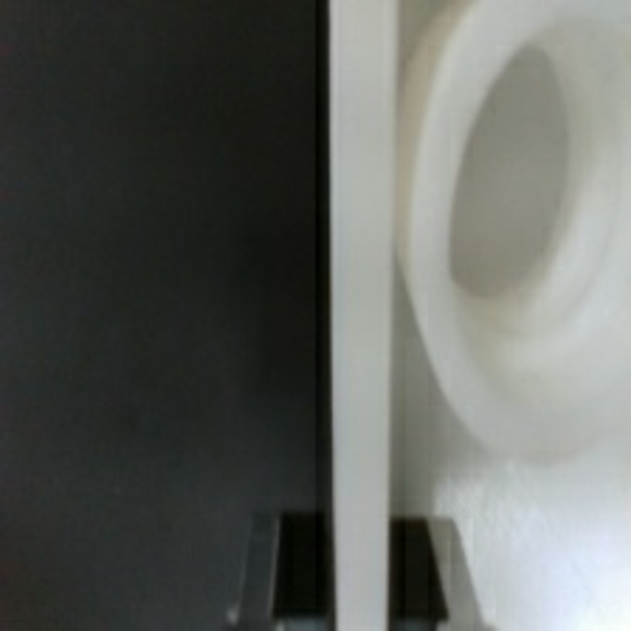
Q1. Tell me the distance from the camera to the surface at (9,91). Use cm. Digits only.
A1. 9.9

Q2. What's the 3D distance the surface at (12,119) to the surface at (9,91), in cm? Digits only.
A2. 0.3

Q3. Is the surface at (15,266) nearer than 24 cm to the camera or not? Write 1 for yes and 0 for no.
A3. 1

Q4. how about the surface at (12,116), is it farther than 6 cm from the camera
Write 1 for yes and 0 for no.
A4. 1

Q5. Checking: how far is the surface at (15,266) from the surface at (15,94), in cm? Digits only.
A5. 2.3

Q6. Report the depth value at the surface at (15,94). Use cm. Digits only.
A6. 10.0

